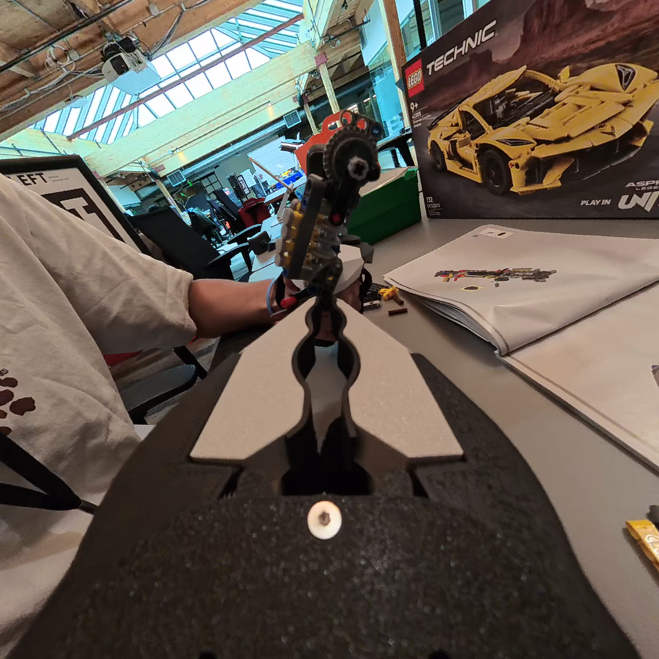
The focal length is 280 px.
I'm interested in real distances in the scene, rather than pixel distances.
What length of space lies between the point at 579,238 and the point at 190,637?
442mm

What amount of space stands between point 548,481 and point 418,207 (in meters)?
0.558

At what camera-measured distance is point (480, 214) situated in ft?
1.594

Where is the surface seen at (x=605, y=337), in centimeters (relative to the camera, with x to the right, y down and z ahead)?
(21.2, 0.6, 21.2)

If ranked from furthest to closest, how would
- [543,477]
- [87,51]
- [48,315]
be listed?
1. [87,51]
2. [48,315]
3. [543,477]

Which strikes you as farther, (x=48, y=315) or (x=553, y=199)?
(x=553, y=199)

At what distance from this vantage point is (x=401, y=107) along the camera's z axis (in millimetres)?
4572

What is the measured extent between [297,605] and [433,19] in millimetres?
7127

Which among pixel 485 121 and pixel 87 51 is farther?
pixel 87 51

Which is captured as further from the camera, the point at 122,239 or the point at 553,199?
the point at 122,239

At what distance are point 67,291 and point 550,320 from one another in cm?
50.1

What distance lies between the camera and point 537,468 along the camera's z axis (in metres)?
0.167

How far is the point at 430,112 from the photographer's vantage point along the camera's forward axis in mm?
465

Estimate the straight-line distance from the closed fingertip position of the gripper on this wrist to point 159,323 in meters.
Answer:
0.339

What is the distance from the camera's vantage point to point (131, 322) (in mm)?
372

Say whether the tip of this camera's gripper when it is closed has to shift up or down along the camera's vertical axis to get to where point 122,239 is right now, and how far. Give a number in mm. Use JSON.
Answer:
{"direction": "up", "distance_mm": 221}

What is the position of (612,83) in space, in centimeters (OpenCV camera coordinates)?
(28.6, -24.9, 27.9)

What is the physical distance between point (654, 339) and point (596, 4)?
32.3cm

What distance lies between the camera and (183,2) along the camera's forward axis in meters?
3.580

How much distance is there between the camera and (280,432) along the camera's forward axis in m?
0.069

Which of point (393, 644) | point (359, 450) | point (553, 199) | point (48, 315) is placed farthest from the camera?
point (553, 199)

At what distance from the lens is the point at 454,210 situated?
528 millimetres

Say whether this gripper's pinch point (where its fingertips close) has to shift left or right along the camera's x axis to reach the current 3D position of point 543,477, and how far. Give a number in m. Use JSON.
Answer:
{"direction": "right", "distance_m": 0.126}

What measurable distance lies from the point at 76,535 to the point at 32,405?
116mm

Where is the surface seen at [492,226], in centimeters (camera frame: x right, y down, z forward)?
(26.4, -16.7, 44.8)

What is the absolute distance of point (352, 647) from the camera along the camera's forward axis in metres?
0.037

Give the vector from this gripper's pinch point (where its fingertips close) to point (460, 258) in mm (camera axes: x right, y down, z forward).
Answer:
(192, -89, 253)
